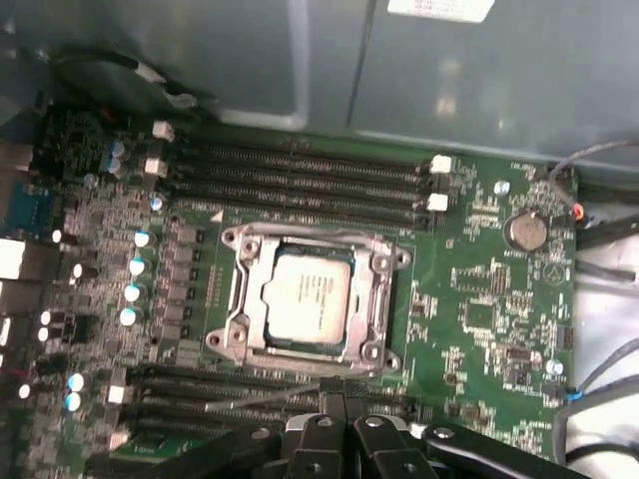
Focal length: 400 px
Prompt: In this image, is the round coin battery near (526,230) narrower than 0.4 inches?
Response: No

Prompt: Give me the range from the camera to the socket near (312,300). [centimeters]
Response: Around 20.7 centimeters

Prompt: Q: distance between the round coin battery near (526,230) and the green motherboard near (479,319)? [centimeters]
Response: Around 5.6 centimeters

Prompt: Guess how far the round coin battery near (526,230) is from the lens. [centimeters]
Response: Around 21.5 centimeters

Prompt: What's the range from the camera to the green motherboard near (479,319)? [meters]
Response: Around 0.215 meters

